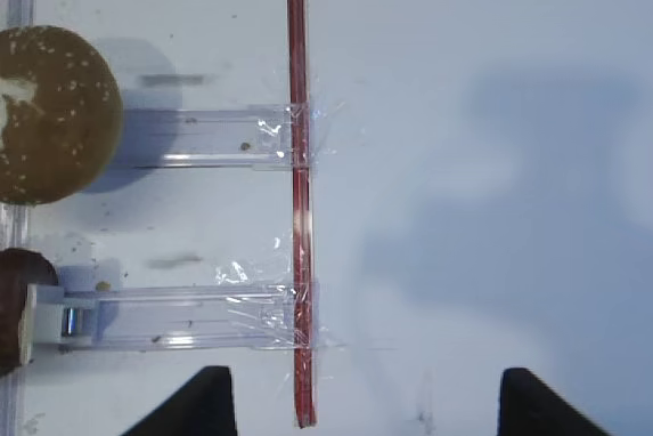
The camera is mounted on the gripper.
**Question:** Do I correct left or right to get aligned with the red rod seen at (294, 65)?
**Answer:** left

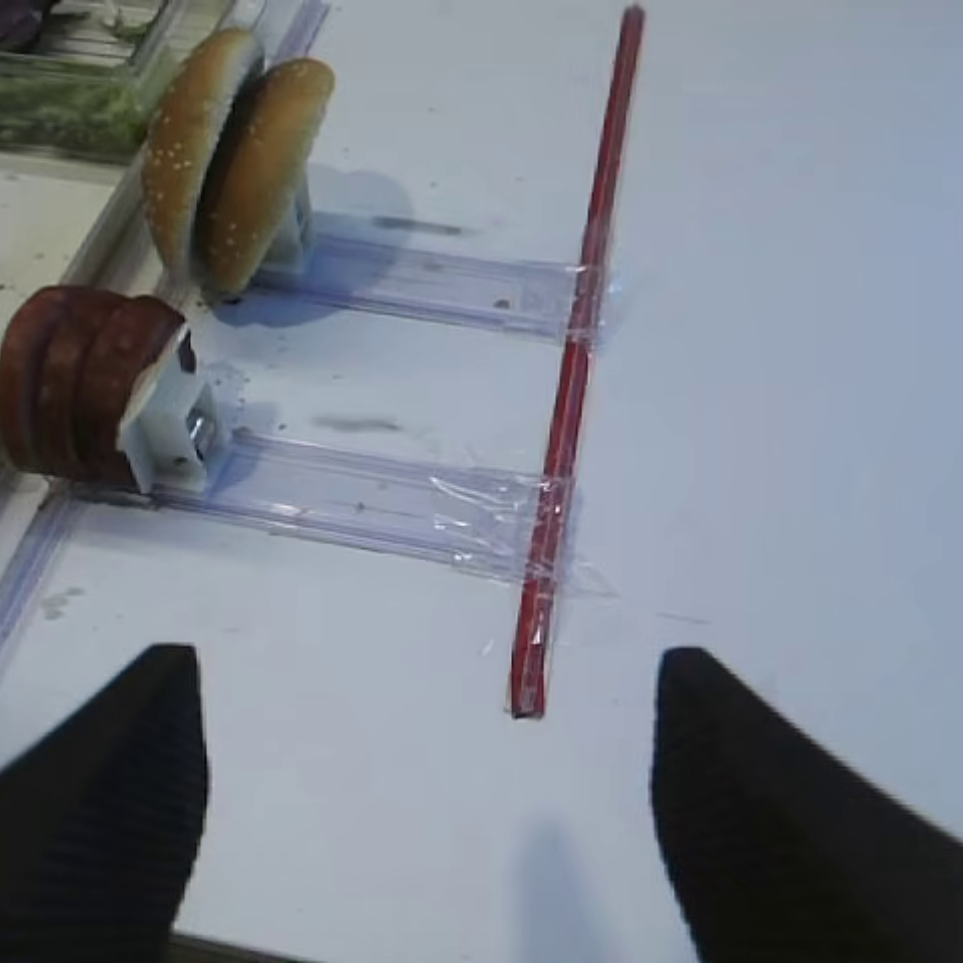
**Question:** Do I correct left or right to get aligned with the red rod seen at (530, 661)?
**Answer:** right

